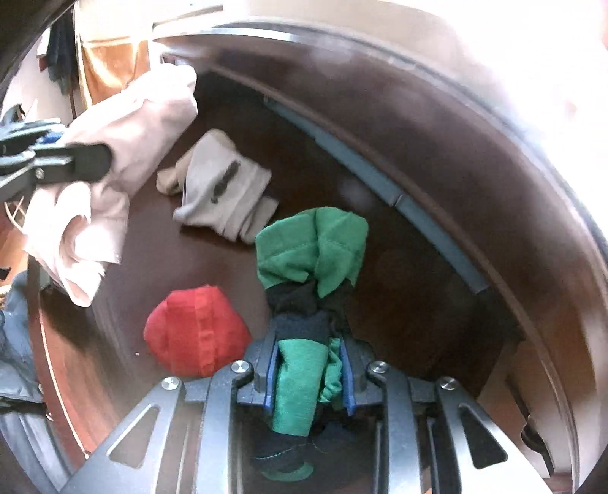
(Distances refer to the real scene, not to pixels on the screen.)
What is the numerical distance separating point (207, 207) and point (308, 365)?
0.495 feet

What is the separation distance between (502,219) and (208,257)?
196mm

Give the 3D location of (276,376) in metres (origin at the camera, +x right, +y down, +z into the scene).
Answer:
(-0.012, 0.044, 0.080)

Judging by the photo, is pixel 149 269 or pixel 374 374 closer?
pixel 374 374

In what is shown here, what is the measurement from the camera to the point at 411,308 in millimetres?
181

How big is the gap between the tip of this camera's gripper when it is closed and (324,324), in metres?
0.036

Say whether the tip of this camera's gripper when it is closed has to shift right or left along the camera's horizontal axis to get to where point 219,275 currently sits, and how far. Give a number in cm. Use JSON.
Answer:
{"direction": "left", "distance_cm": 7.0}

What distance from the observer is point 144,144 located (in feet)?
0.234

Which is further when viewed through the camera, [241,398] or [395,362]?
[395,362]

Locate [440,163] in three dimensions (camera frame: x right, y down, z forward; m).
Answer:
(0.060, -0.044, 0.085)

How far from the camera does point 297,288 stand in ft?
0.338

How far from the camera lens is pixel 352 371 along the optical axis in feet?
0.254

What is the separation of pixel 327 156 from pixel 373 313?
0.609 feet

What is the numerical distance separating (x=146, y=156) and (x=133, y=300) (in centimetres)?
13.5

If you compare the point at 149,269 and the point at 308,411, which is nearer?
the point at 308,411

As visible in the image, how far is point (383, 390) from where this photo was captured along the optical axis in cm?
6.8

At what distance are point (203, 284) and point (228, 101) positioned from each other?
0.278 m

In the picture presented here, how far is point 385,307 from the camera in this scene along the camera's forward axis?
0.179 meters

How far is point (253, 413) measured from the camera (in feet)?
0.216

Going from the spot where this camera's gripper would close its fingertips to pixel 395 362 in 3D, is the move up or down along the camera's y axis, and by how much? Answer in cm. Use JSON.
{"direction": "down", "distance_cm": 4.1}

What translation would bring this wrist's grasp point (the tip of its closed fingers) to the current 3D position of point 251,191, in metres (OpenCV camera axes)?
(-0.046, -0.093, 0.050)

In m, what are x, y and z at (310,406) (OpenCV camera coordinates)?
(0.001, 0.054, 0.075)

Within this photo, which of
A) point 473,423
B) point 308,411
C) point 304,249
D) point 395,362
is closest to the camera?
point 473,423

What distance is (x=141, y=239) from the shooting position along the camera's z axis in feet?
0.577

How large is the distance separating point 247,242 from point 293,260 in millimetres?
102

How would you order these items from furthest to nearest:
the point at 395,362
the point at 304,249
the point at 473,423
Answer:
the point at 395,362
the point at 304,249
the point at 473,423

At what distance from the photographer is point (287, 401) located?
2.93 inches
